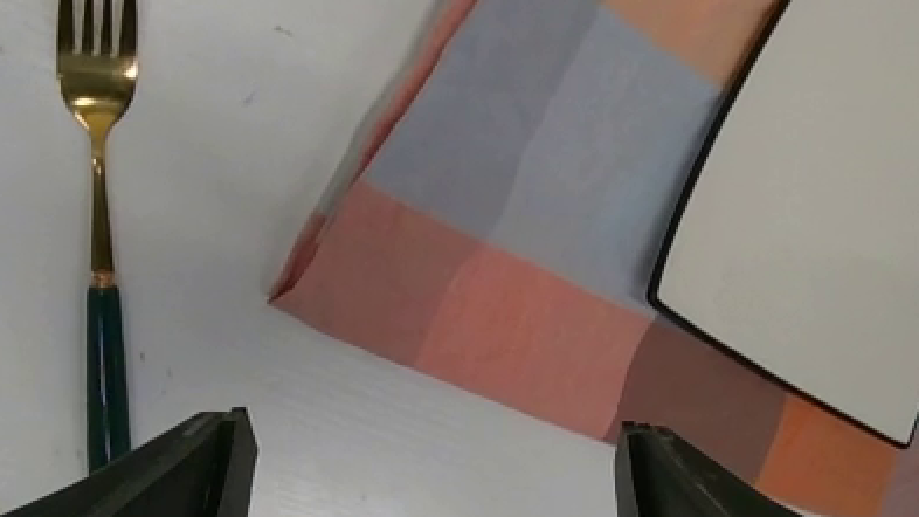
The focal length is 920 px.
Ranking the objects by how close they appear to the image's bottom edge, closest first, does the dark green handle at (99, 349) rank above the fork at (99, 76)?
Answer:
yes
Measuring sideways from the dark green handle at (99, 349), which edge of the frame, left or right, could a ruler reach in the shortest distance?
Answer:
left
